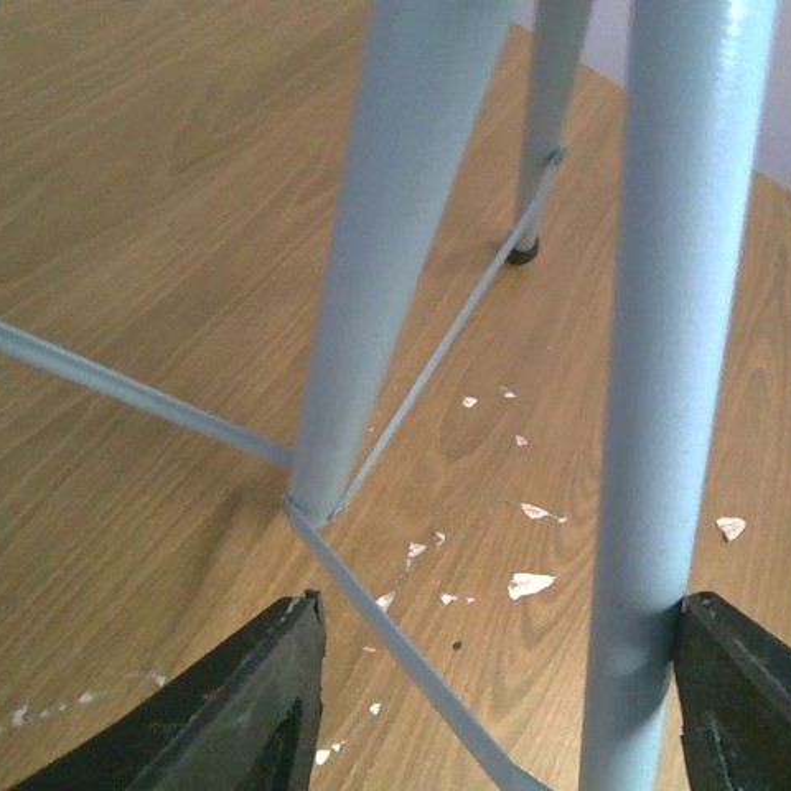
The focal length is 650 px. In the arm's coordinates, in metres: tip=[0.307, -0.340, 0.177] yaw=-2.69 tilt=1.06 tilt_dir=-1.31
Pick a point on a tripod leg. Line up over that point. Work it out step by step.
Tripod leg: at (676, 330)
Spot straight below the gripper: (347, 745)
Gap right in the picture ~ 0.007 m
Gap up in the picture ~ 0.023 m
Picture right, in the arm's axes = (cos(yaw), sin(yaw)) = (cos(-2.69), sin(-2.69)) = (-0.900, -0.436)
Picture up, in the arm's axes = (-sin(yaw), cos(yaw)) = (0.436, -0.900)
Move = gap right * picture right + gap up * picture up = 0.007 * (-0.900, -0.436) + 0.023 * (0.436, -0.900) = (0.004, -0.024) m
Goal = tip + move = (0.307, -0.340) + (0.004, -0.024) = (0.311, -0.364) m
Length of the move = sqrt(0.004**2 + (-0.024)**2) = 0.024 m
Lined up already (within 0.02 m)? 0.024 >= 0.02, so no
